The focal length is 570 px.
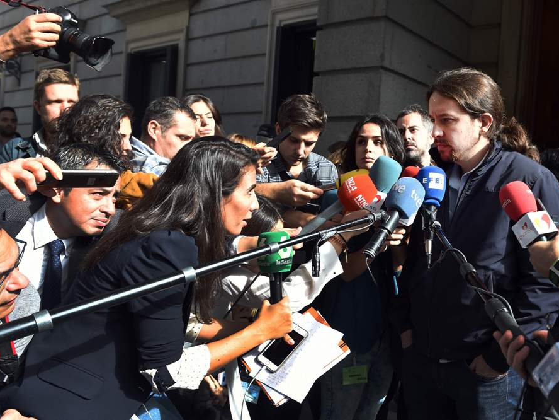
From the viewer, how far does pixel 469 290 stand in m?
2.32

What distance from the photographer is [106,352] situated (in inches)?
73.8

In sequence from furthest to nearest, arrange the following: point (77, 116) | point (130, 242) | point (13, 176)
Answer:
point (77, 116) → point (130, 242) → point (13, 176)

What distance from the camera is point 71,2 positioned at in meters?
12.3

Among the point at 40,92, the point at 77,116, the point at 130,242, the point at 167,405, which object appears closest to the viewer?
the point at 130,242

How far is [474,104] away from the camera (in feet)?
7.90

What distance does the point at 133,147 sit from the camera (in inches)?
144

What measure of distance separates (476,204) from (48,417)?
1795 mm

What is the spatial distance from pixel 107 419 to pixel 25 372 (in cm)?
31

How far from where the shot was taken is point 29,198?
2686 millimetres

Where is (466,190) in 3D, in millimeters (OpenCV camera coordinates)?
(816, -84, 2463)

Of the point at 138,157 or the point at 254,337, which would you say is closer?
the point at 254,337

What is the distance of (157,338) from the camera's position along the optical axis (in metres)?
1.82

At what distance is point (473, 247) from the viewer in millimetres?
2350

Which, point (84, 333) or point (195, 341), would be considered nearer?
point (84, 333)

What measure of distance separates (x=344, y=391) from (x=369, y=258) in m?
1.55

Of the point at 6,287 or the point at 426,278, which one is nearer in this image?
the point at 6,287

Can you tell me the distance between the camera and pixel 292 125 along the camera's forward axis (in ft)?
12.4

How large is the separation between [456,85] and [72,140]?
2.10 m

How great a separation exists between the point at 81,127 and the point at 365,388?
2131 mm

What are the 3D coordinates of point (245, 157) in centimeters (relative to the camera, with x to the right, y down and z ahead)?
(-14, -21, 230)

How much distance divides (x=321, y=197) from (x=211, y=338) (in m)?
1.22

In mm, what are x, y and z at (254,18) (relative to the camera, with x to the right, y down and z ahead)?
(-381, -2859, 8525)
